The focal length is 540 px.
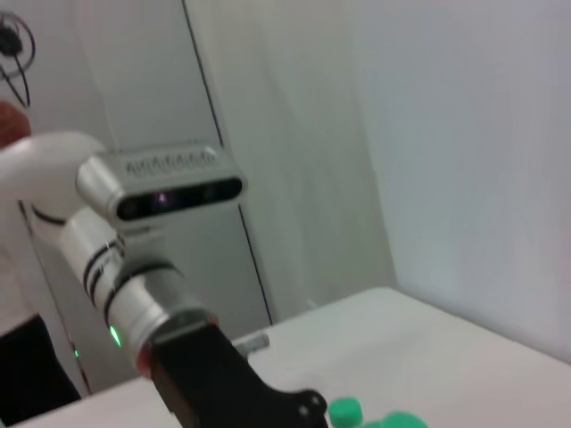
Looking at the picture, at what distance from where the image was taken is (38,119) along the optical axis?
1662mm

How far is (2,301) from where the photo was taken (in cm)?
124.9

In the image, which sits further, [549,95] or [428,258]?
[428,258]

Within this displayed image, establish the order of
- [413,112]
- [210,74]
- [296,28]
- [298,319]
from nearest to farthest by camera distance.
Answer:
[413,112]
[298,319]
[296,28]
[210,74]

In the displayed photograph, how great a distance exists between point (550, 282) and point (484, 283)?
0.103 metres

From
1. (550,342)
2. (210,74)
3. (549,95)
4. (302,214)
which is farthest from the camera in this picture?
(210,74)

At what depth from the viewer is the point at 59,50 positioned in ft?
5.335

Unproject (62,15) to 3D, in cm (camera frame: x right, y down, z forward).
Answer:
(-67.4, -58.9, 160.3)

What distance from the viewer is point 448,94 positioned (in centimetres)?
61.5

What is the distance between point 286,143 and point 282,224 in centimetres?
28.1

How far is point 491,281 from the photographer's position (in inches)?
25.48

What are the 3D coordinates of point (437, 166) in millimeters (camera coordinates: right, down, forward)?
(181, -61, 670)

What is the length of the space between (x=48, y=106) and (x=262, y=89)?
0.719 m

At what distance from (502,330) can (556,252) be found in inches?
5.80

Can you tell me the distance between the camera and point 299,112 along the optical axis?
1.248 m

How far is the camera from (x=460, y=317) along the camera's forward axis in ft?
2.376

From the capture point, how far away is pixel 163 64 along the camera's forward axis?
170.5 cm

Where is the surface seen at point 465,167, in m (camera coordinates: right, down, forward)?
(0.200, -0.056, 0.625)

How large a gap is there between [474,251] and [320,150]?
0.604 m

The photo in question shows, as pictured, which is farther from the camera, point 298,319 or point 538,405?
point 298,319

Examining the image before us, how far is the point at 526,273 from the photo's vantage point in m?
0.591

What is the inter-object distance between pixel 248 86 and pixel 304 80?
12.38 inches

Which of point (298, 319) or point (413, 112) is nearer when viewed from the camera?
point (413, 112)
